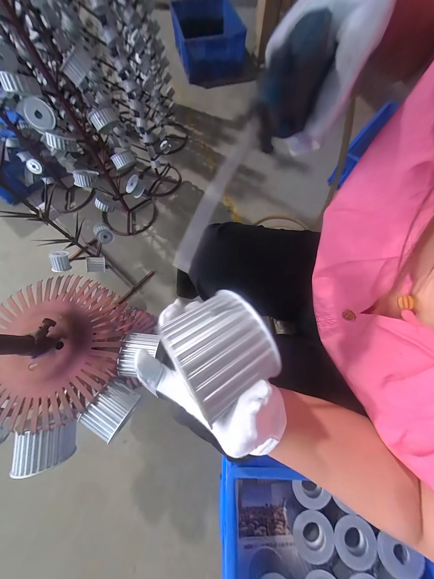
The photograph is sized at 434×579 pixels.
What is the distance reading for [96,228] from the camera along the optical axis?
61.5 centimetres

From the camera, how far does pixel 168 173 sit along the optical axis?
848 mm

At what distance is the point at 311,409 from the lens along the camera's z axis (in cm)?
19.9

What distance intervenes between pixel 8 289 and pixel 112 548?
2.920 feet

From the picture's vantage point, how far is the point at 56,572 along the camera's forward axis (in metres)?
0.477

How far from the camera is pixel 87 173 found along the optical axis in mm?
562

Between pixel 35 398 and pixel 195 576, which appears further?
pixel 195 576

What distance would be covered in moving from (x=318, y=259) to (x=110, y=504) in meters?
0.859

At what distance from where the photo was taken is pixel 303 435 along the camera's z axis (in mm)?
179

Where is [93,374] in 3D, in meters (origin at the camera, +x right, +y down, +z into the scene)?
(-0.191, 0.132, 0.300)

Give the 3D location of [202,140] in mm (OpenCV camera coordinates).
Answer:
(-69, -691, 895)

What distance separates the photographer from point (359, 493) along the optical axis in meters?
0.186

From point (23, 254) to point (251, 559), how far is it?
1147mm

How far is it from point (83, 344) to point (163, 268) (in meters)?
0.462

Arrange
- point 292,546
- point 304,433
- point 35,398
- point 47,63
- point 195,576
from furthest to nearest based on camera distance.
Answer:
point 47,63, point 195,576, point 292,546, point 35,398, point 304,433

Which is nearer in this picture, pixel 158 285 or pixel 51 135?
pixel 51 135

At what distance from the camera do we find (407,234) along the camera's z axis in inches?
6.72

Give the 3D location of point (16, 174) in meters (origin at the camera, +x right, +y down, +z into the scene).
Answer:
(-0.758, -0.435, 0.730)

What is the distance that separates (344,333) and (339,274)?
0.223 ft

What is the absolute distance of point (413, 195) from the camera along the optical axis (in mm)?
156

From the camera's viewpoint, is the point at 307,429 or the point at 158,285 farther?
the point at 158,285

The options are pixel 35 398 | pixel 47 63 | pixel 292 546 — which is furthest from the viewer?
pixel 47 63

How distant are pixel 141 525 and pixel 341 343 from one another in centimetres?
77.7
